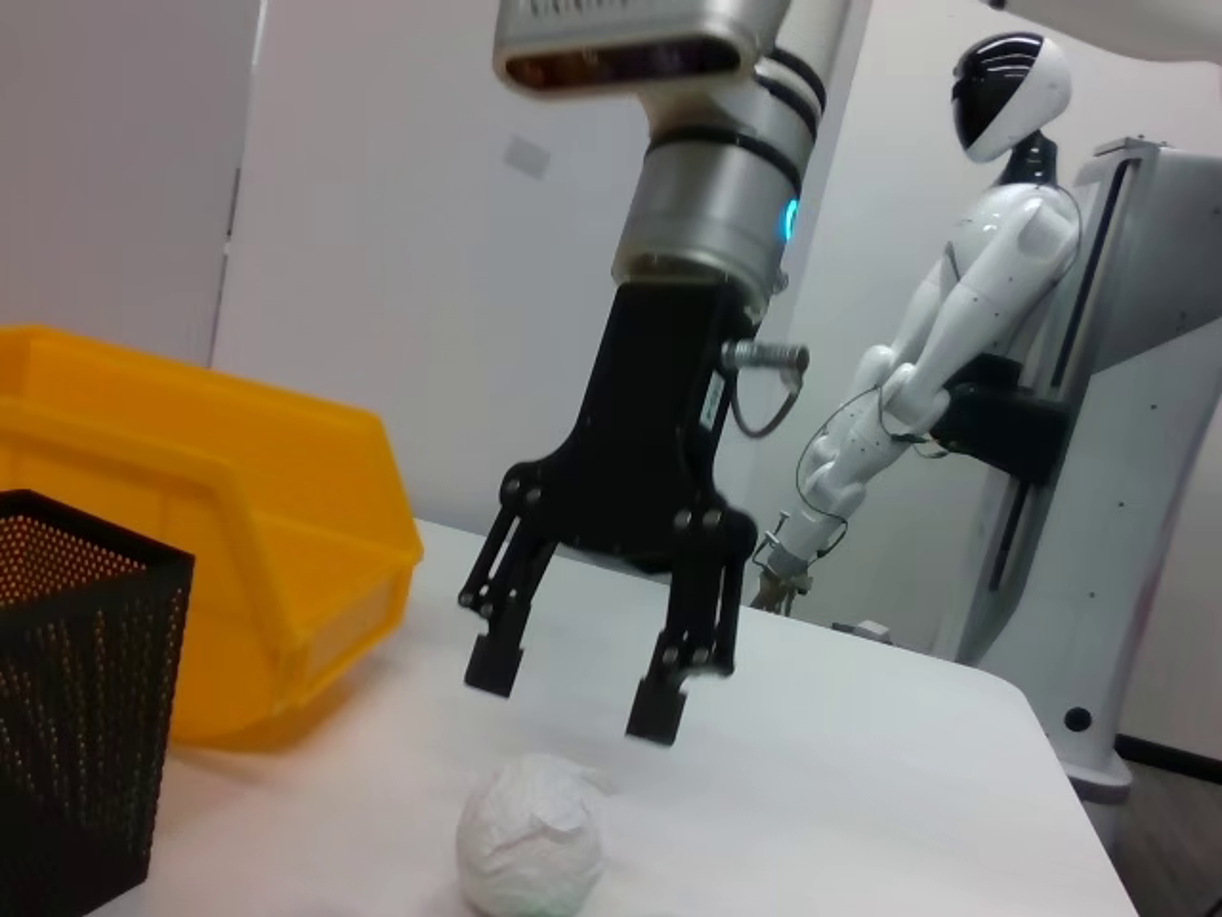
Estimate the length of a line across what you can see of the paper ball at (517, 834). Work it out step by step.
Actual size ≈ 4.6 cm
Opposite edges: (457, 834), (600, 834)
Size in pixels = 600 − 457 = 143 px
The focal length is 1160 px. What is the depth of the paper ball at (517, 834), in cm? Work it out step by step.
Distance = focal length × actual size / size in pixels = 1160 × 4.6 / 143 = 37.3 cm
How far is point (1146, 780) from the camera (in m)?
2.513
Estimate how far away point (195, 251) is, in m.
0.835
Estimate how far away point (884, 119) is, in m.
2.449
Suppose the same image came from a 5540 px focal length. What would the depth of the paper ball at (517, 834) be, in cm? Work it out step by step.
Distance = focal length × actual size / size in pixels = 5540 × 4.6 / 143 = 178.2 cm
